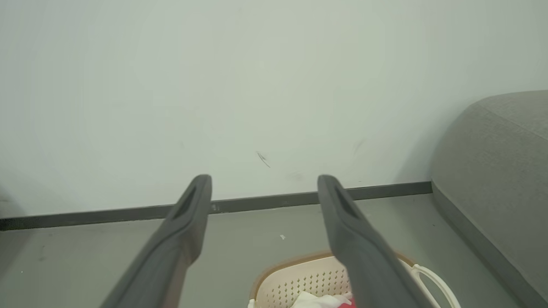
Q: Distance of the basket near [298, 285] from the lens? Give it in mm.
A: Maybe 486 mm.
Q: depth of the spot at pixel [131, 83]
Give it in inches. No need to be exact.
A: That's 23 in.
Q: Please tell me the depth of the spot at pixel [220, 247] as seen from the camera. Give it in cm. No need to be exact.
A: Estimated at 68 cm.
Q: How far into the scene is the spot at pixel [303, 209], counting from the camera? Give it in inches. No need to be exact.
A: It's roughly 31 in from the lens.
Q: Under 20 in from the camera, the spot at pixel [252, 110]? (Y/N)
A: N
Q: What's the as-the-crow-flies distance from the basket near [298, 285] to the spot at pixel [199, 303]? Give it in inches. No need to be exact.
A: About 9 in apart.
